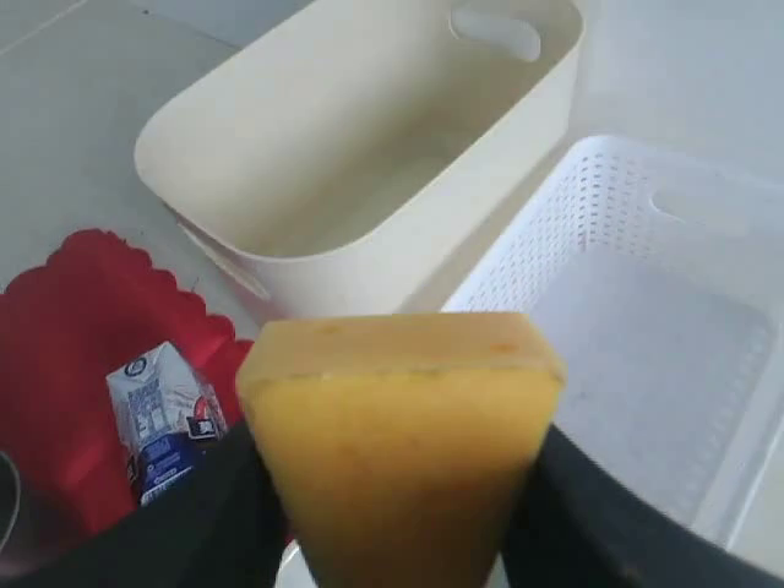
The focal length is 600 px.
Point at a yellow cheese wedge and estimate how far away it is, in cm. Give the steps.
Location: (398, 428)
Edges: (260, 450), (537, 450)
Span in the image = 537 − 260 = 277 px
Actual span ≈ 4.0 cm
Distance from the camera = focal length × actual span / span in the image = 600 × 4.0 / 277 = 8.7 cm
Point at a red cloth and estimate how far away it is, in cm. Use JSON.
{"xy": [80, 315], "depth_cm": 45.5}
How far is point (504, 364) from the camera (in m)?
0.08
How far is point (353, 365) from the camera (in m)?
0.08
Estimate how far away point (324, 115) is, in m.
0.44
